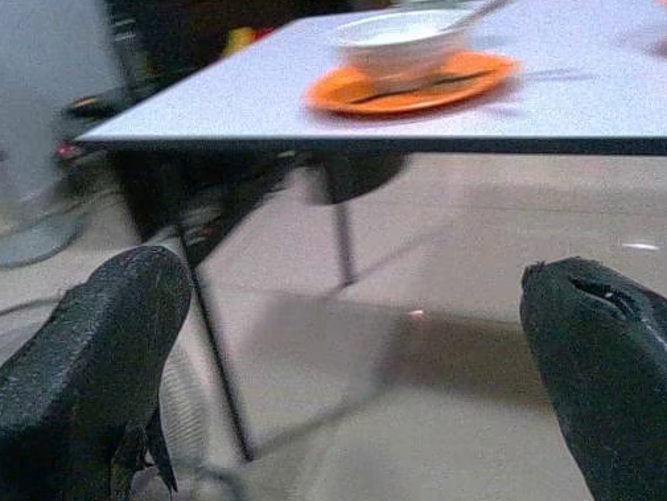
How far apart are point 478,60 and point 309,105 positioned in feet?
0.651

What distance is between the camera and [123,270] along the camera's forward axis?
8.3 centimetres

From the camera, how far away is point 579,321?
0.271 ft

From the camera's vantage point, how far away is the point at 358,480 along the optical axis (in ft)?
3.024

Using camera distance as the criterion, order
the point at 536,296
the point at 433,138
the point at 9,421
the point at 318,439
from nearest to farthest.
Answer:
the point at 9,421 < the point at 536,296 < the point at 433,138 < the point at 318,439

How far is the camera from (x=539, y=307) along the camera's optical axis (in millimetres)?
95

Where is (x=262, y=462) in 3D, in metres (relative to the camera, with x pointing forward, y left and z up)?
(0.963, 0.126, -0.374)

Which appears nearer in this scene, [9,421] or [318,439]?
[9,421]

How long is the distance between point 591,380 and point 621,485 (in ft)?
0.046

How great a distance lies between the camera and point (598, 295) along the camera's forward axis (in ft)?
0.266

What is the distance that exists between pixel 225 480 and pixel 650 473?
974mm

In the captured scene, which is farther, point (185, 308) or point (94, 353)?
point (185, 308)

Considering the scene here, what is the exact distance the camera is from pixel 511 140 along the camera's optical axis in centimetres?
48.4

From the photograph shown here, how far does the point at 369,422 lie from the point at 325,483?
0.452 ft

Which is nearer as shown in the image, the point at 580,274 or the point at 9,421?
the point at 9,421

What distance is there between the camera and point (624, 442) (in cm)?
7.3

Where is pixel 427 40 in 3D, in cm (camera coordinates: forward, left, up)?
(55.0, -9.6, 21.4)

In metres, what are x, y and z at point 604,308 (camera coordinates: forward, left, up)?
(0.079, -0.038, -0.008)

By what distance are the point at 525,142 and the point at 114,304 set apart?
464mm

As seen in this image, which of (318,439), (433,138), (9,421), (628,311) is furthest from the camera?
(318,439)

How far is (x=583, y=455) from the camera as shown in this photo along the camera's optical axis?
0.082 m

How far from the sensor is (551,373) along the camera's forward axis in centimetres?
9.2

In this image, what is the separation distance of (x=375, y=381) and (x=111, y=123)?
0.681m
